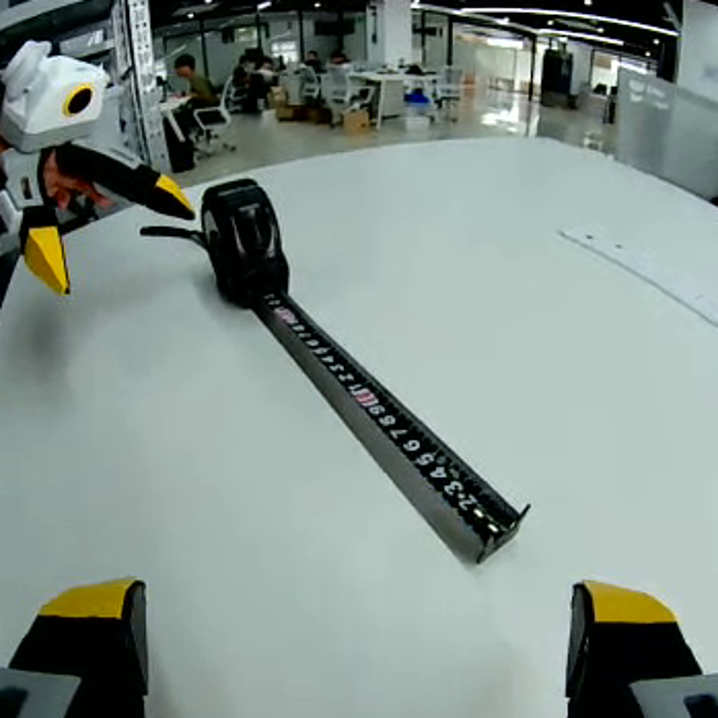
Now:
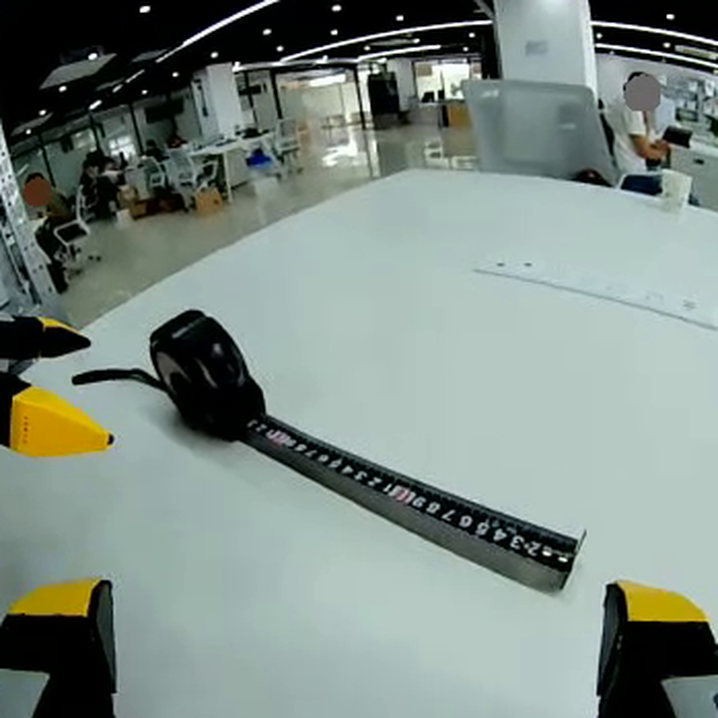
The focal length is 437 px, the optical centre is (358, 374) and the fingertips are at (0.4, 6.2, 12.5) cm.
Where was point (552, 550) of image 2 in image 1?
[485, 512]
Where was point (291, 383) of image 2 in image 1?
[330, 278]
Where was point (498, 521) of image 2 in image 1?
[445, 458]
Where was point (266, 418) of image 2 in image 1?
[283, 296]
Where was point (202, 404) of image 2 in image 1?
[227, 265]
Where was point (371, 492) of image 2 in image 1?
[337, 386]
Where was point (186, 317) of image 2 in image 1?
[239, 183]
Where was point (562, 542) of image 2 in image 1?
[502, 508]
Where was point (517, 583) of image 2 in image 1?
[436, 534]
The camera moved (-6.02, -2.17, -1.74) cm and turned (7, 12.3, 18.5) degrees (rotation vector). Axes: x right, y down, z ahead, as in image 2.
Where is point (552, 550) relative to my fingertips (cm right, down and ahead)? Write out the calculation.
In image 1: (485, 512)
Lens distortion: too large to triangulate
Depth by eye: about 18.8 cm
Right of the camera: about 9.5 cm
Down from the camera: about 8.7 cm
Offset = (right, down, depth) - fingertips = (9.5, 8.7, 18.8) - (0.4, 6.2, 12.5) = (9.1, 2.5, 6.3) cm
Would closing now pinch that exact spot? no
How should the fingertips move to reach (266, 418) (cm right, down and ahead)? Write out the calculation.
In image 1: (283, 296)
Lens distortion: small
With the camera's turn undone = (283, 296) rotated by (-7, -12.3, -18.5) degrees = (170, 391)
Disparity in x = 170 - 266 = -96 px
Pixels from centre = 170 - 358 = -188 px
Depth = (focal length * move right - pixels from centre * move ahead) / disparity = (437 * (-6.02) - (-188) * (-1.74)) / (-96) = (-2630.74 - 327.12) / (-96) = -2957.86 / (-96) = 30.8 cm
Right of the camera: about -6.6 cm
Down from the camera: about 3.2 cm
Offset = (right, down, depth) - fingertips = (-6.6, 3.2, 30.8) - (0.4, 6.2, 12.5) = (-7.0, -3.0, 18.3) cm
Would closing now pinch that exact spot? no
